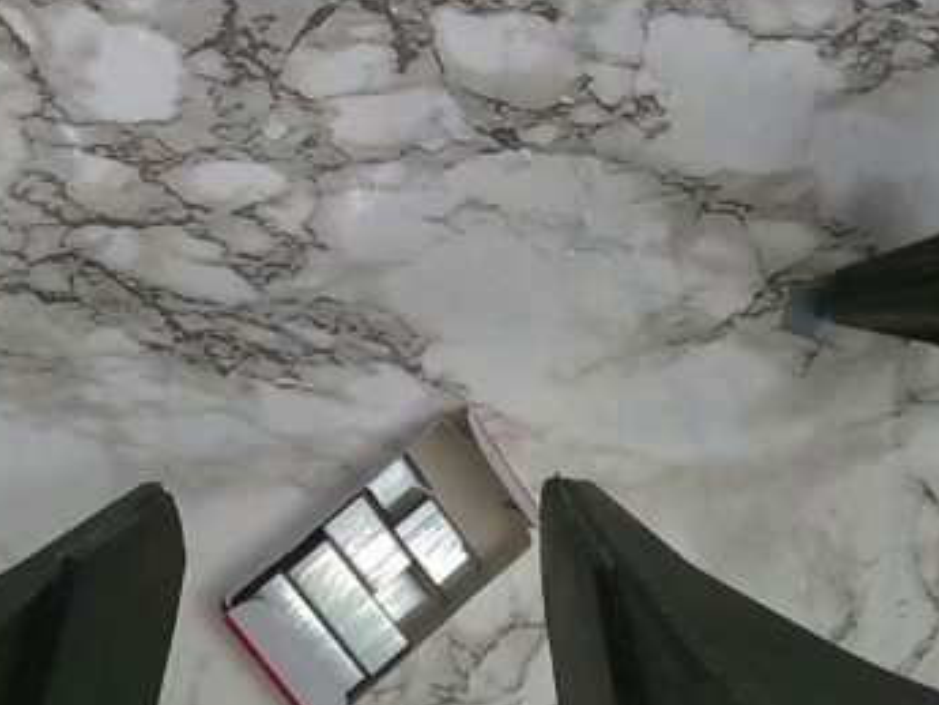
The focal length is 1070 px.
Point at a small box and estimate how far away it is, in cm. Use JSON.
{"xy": [445, 518], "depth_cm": 25.9}
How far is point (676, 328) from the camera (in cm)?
28.6
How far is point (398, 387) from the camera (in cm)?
25.9
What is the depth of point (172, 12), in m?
0.232
